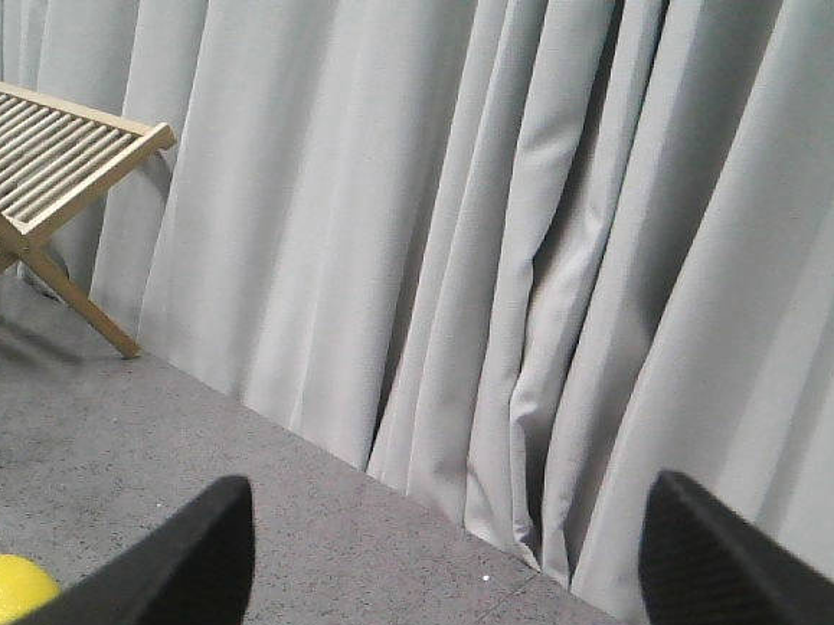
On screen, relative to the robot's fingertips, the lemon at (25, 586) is lower.
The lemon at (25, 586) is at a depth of 32.7 cm.
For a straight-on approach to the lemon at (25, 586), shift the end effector 19.9 cm left and 15.5 cm down.
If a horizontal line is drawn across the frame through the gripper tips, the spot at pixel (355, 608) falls below it.
